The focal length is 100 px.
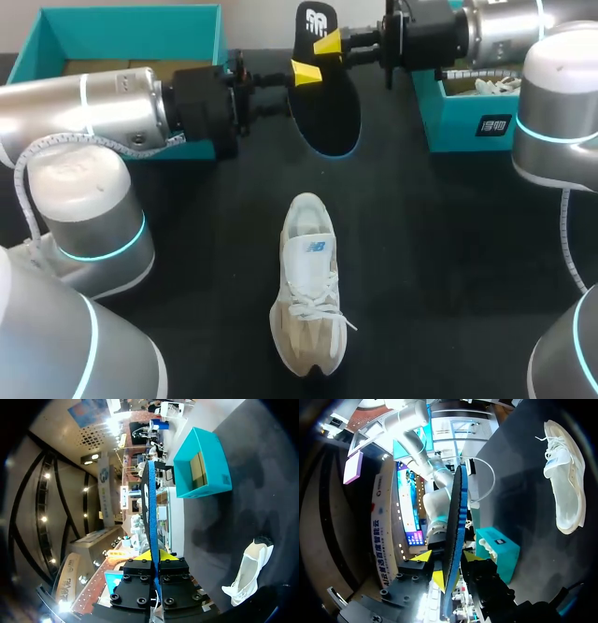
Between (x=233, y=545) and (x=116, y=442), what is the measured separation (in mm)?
6659

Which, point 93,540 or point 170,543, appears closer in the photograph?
point 170,543

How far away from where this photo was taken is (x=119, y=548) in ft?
18.180

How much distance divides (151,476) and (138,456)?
6.662 metres

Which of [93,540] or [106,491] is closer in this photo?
[93,540]

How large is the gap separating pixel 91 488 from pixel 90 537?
10.972ft

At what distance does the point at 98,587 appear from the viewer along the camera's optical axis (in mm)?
2329

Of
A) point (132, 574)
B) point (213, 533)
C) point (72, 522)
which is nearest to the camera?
point (132, 574)

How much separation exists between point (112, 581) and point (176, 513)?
1.511 m

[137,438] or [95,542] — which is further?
[137,438]

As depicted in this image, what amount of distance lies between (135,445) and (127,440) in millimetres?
663

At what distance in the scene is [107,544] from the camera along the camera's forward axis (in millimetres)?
5344

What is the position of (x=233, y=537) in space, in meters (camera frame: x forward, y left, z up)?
(0.313, -0.329, -0.102)

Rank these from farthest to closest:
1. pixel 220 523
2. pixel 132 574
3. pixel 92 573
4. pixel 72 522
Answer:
1. pixel 72 522
2. pixel 92 573
3. pixel 220 523
4. pixel 132 574

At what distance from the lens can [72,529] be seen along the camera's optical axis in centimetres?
401.5

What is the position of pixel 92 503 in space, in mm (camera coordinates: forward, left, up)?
(5850, 4458, 735)

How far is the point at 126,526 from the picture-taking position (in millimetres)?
6559

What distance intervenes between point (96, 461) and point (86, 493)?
7.452 feet

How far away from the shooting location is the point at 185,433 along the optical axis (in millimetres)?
644

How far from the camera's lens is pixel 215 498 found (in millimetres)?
438

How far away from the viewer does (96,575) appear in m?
2.891

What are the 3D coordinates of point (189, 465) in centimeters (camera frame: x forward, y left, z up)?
(65.0, -24.7, 36.9)

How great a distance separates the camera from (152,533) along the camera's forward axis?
0.084 meters
